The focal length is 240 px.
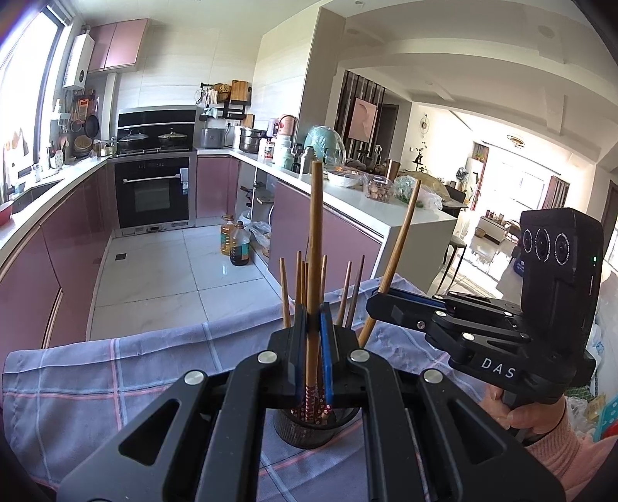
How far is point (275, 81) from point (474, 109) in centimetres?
341.9

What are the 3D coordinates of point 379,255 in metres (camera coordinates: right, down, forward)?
(0.230, 0.018, 0.777)

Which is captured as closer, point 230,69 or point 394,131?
point 230,69

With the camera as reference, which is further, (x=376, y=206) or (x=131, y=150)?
(x=131, y=150)

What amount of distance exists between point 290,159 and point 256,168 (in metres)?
0.355

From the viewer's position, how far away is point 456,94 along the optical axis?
2.776 metres

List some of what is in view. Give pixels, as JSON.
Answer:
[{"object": "dark mesh cup", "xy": [309, 429]}, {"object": "tilted chopstick", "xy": [401, 239]}, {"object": "crowded counter", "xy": [367, 201]}]

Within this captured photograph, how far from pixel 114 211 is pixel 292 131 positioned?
174.9 centimetres

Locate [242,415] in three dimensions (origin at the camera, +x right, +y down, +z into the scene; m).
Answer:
(-0.018, 0.044, 0.050)

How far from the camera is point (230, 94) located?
7.065 ft

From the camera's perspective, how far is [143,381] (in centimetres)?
22.8

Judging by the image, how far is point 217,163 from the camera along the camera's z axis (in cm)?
203.4

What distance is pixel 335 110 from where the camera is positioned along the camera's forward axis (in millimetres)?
3116

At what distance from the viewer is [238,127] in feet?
6.668

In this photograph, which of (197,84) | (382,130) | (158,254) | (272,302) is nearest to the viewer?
(272,302)

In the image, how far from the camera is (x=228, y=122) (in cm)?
233.8

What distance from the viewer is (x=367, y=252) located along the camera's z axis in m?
0.825

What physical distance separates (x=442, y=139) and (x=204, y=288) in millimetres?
5473
